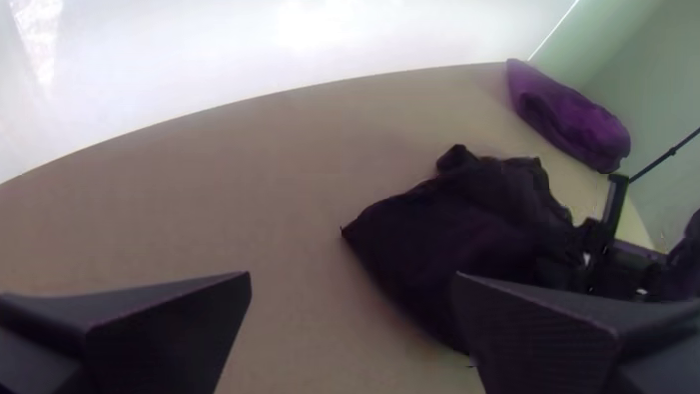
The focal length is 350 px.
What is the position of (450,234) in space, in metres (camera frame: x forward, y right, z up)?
(0.336, 0.102, -0.038)

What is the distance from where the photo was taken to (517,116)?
20.95 inches

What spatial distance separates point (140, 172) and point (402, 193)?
0.275 meters

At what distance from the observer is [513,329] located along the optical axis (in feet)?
0.237

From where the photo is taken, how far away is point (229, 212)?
317 millimetres

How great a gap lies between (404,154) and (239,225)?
0.213m

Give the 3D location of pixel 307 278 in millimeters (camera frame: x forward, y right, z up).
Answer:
(311, -40, -75)

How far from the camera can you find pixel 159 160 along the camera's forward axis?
0.317m

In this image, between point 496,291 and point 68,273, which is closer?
point 496,291

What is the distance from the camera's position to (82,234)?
0.258 metres

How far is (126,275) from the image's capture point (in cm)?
25.8

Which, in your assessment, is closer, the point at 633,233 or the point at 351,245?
the point at 351,245

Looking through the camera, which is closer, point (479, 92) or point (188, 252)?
point (188, 252)

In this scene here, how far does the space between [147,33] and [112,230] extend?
24.5cm

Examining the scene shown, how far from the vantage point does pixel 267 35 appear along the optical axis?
0.450 metres

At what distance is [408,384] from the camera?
28.9cm

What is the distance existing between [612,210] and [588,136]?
35.7 cm
